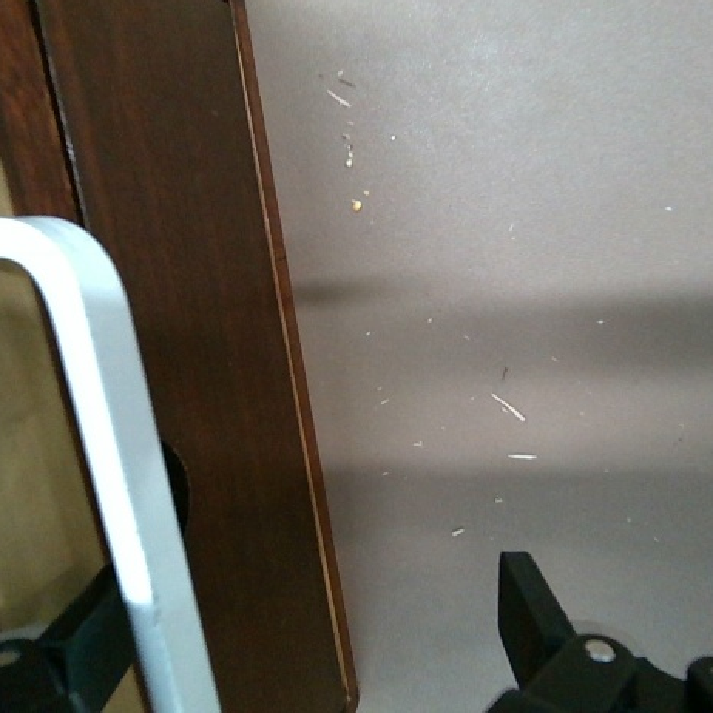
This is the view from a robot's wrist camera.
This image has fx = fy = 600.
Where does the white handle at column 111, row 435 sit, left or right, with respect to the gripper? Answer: left
